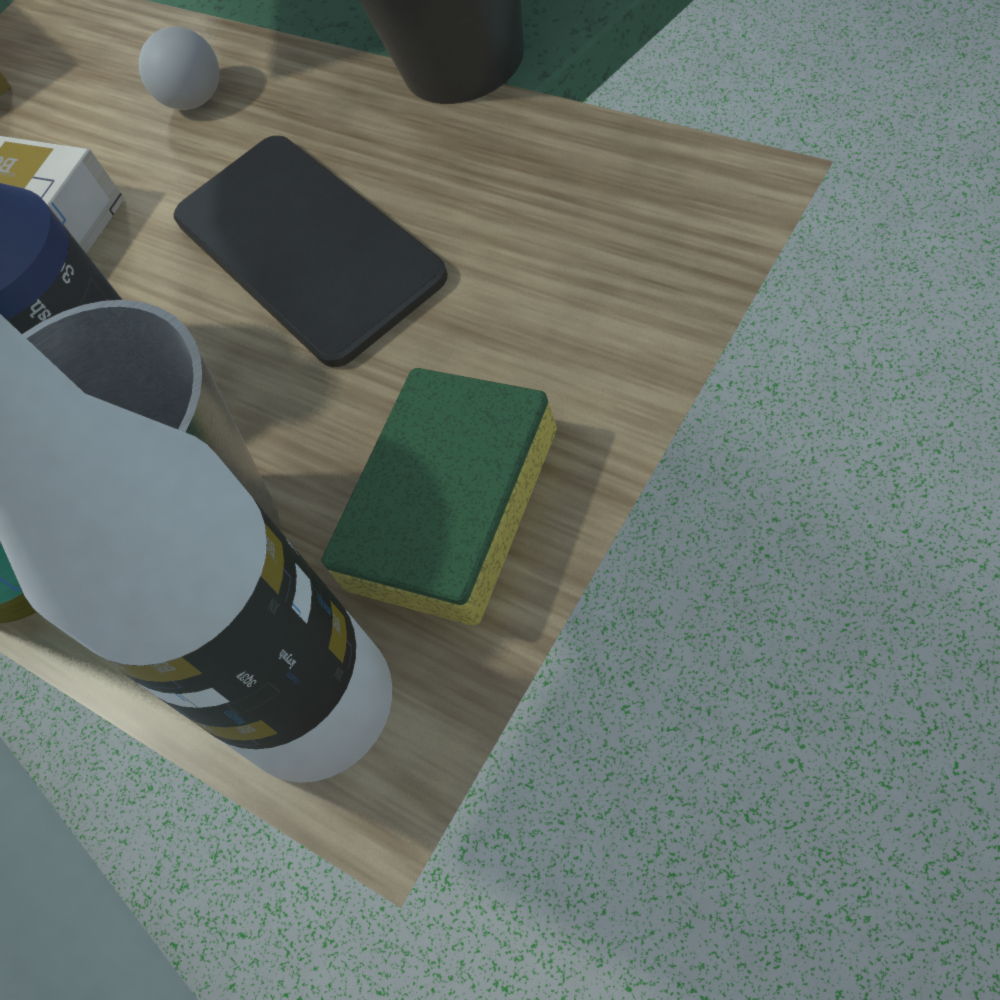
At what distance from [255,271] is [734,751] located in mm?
829

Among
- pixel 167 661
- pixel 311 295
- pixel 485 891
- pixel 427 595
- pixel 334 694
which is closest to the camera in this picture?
pixel 167 661

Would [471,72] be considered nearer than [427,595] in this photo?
No

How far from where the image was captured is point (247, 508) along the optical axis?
0.292 m

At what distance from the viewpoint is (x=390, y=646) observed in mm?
406

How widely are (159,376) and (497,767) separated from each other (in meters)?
0.871

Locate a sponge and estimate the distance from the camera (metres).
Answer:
[442, 495], 0.402 metres

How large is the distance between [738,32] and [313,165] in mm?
1365

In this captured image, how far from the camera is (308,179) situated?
0.529m

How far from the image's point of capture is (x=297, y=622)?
12.53 inches

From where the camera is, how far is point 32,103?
0.625m

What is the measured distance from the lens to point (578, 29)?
55.3 centimetres

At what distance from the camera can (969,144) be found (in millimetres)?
1485

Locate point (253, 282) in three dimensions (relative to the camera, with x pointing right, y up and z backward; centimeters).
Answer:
(-11.3, 10.0, -50.3)

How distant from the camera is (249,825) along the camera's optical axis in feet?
4.041

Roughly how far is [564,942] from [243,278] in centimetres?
82.6

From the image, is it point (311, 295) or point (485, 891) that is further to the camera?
point (485, 891)

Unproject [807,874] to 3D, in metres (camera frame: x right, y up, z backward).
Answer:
(0.303, -0.369, -1.080)
